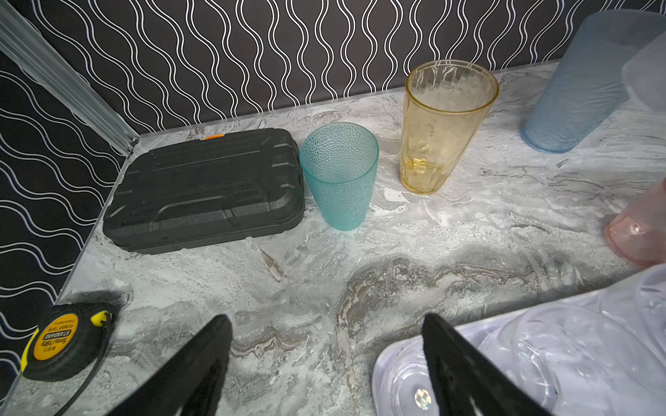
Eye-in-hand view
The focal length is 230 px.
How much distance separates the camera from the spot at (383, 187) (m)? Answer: 0.340 m
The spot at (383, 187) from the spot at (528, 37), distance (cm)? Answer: 42.1 cm
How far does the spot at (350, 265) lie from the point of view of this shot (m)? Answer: 0.285 m
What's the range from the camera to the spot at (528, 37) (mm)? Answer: 445 mm
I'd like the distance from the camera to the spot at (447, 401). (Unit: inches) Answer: 3.3 in
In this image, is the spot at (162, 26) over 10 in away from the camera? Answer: Yes
